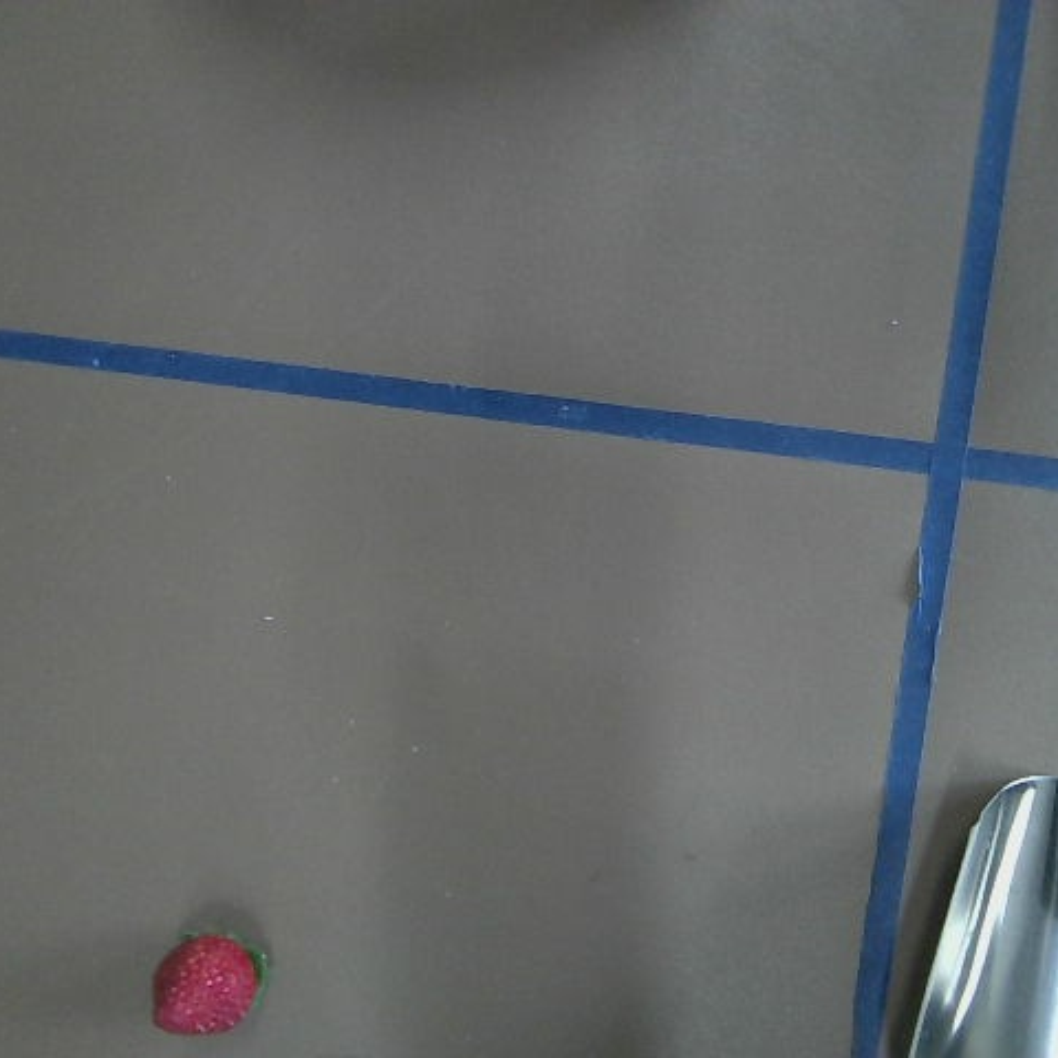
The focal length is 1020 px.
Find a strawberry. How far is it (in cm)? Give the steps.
Location: (212, 975)
Endpoints: (155, 984), (263, 984)
Span in pixels = 263 - 155 = 108 px
True span ≈ 3.3 cm
Distance from the camera = focal length * true span / span in pixels = 1020 * 3.3 / 108 = 31.2 cm
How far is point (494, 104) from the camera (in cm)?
33.7
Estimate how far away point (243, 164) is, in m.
0.345
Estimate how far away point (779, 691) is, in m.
0.329
